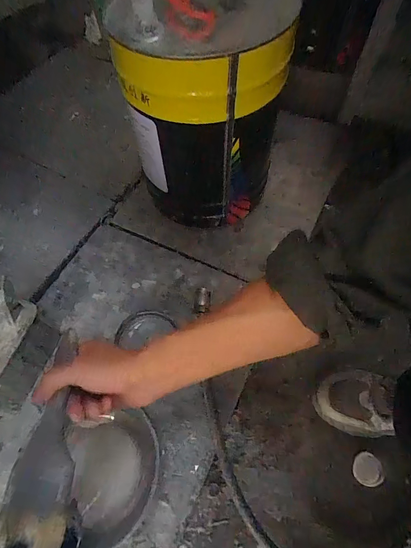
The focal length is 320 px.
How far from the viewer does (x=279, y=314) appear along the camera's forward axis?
31.3 centimetres

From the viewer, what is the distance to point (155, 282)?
599 millimetres

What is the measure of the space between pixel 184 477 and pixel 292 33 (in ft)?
1.96

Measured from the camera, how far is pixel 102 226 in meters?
0.66

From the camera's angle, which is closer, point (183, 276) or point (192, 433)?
point (192, 433)

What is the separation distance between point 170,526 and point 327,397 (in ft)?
0.96

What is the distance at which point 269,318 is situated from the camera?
12.36 inches

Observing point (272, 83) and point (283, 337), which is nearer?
point (283, 337)

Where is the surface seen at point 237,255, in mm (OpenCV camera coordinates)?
(62, -37, 630)

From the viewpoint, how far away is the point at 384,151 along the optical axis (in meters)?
0.71

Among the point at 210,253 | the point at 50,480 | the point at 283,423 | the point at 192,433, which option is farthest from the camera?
the point at 210,253

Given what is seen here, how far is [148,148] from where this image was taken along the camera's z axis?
52.7 cm

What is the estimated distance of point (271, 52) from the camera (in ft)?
1.31

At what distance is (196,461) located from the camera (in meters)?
0.46

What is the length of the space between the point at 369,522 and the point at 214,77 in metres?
0.64

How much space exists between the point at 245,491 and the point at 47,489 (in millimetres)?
335

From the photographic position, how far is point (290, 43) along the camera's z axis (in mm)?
414

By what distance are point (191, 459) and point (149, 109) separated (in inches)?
19.61

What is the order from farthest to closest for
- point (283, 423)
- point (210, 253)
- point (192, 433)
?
point (210, 253) → point (283, 423) → point (192, 433)

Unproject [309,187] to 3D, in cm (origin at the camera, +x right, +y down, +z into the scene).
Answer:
(22.6, -19.1, 71.1)

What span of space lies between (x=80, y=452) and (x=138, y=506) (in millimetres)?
103

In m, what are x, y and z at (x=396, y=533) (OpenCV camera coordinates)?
(0.264, 0.358, 0.463)

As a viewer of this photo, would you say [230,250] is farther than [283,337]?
Yes
